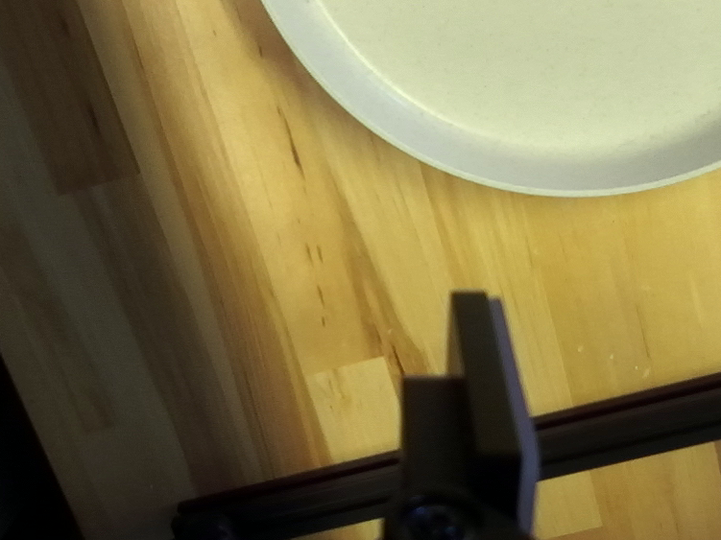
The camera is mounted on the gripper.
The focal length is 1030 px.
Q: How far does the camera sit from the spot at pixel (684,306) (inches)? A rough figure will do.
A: 16 in from the camera.
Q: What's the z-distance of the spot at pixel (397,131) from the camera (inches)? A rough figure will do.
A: Close to 15 in.
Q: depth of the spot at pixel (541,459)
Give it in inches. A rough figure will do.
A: 17 in or so.
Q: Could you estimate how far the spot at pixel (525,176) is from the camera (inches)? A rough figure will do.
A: It's about 15 in away.
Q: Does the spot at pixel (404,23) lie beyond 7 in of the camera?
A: Yes.
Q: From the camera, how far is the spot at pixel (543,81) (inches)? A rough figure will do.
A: It's about 15 in away.
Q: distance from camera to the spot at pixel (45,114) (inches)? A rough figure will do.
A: Somewhere near 16 in.
